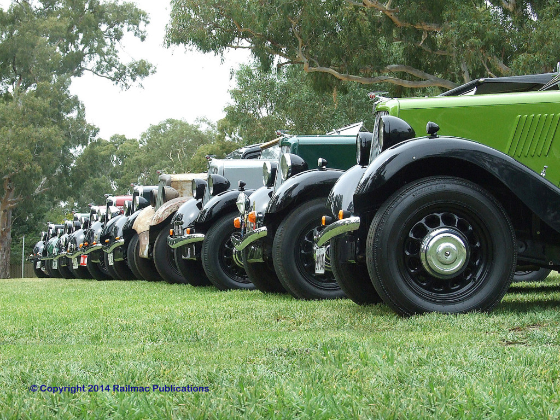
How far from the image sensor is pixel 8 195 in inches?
1366

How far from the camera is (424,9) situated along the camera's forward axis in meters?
17.0

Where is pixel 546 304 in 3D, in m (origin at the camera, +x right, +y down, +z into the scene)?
(1.95, 0.69, 5.21)

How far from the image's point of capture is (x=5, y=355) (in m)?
3.63

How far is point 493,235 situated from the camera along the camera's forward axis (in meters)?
4.52

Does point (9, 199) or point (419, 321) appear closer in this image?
point (419, 321)

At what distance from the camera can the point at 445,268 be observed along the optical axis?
4414 mm

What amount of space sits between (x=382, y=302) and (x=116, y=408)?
3.53 m

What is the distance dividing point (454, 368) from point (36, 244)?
24938mm

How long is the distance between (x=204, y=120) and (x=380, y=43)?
1741 inches

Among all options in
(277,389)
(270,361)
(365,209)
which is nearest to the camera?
(277,389)

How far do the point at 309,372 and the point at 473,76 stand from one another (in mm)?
15988

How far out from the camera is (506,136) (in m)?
5.28

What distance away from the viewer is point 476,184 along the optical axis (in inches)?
183

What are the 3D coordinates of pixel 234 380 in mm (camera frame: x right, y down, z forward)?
(-172, 652, 2719)

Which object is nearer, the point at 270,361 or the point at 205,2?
the point at 270,361

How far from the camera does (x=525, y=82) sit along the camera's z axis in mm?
6641

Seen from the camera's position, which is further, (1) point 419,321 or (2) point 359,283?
(2) point 359,283

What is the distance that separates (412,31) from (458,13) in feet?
7.23

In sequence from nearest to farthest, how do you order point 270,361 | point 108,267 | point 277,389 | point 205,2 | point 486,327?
point 277,389, point 270,361, point 486,327, point 108,267, point 205,2

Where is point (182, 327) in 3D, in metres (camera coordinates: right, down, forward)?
(-0.62, 0.75, 4.53)

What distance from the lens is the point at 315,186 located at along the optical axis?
6.48m

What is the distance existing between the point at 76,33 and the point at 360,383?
124 feet
